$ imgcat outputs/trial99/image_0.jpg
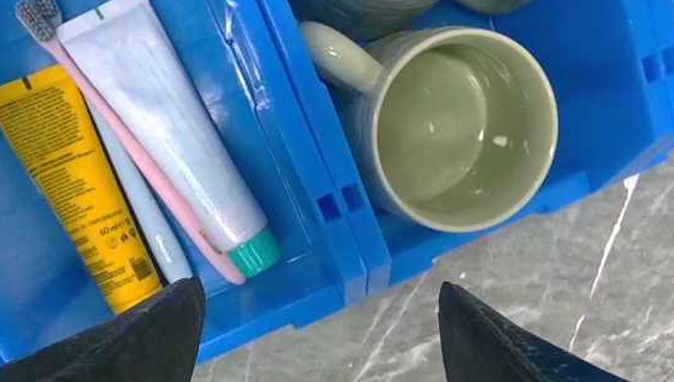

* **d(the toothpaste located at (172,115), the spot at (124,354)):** 20.3 centimetres
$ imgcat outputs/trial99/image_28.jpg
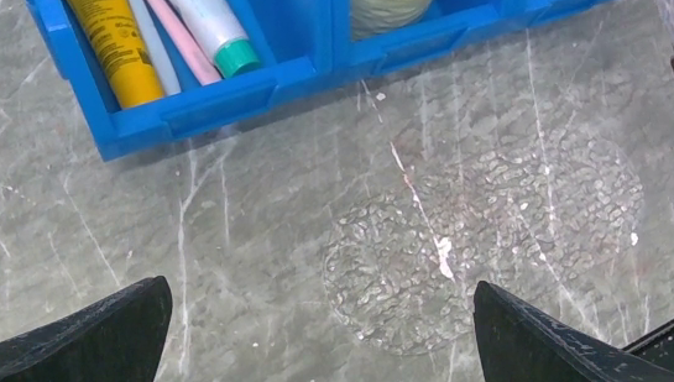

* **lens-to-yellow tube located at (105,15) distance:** 35.3 centimetres
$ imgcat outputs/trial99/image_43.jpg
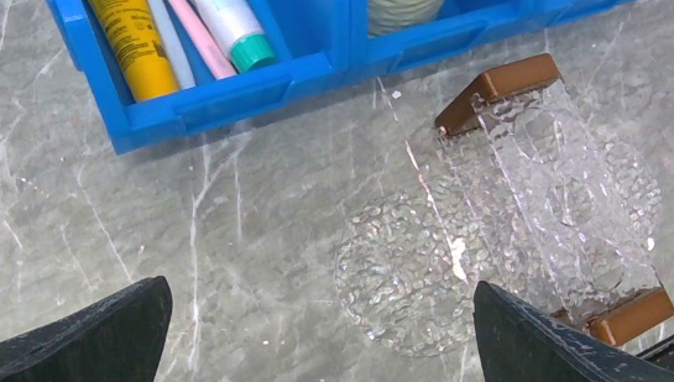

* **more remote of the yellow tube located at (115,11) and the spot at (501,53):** the spot at (501,53)
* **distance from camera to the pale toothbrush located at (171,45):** 37.0 centimetres
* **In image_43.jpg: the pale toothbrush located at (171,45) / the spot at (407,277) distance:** 22.8 centimetres
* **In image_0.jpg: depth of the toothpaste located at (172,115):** 28.0 centimetres
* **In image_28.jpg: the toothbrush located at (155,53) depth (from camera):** 37.1 centimetres
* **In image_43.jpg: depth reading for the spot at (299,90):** 35.3 centimetres
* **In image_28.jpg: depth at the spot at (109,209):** 34.5 centimetres
